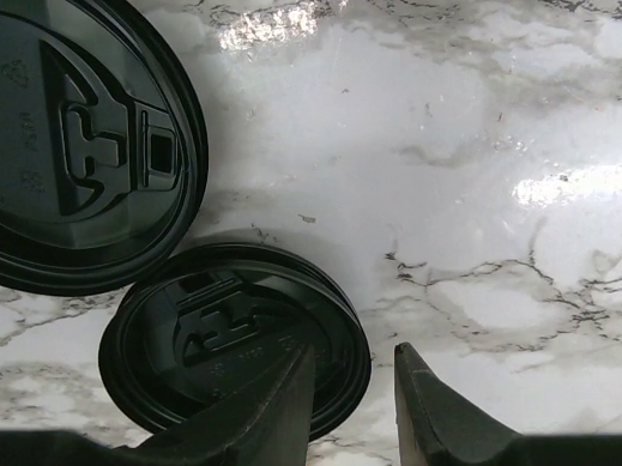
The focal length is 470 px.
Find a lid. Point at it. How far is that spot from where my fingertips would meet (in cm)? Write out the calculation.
Where the fingertips would meet: pixel (353, 350), depth ≈ 14.9 cm
Lid: pixel (200, 327), depth ≈ 17.1 cm
Ahead = object depth - fingertip depth = 17.1 - 14.9 = 2.2 cm
Right of the fingertips ≈ -5.7 cm
Down from the fingertips ≈ -0.5 cm
Distance = √(ahead² + right² + down²) = √(2.2² + (-5.7)² + (-0.5)²) = 6.1 cm
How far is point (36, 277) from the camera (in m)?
0.148
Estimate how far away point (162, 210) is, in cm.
14.6
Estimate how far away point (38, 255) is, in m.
0.151
